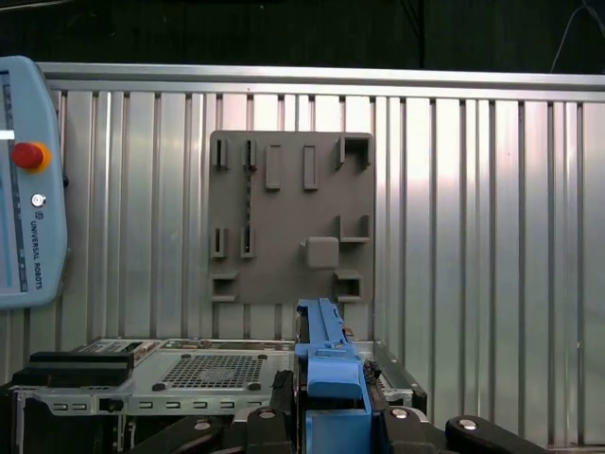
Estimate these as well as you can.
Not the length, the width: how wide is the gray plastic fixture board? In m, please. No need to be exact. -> 0.20
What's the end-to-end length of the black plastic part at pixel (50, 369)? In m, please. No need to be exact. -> 0.09
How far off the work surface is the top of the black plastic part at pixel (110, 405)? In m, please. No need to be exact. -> 0.17
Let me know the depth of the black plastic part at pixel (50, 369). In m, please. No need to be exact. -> 0.32
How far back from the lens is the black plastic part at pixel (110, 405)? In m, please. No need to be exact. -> 0.30
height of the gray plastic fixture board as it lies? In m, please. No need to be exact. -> 0.14
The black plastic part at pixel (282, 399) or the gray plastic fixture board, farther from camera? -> gray plastic fixture board
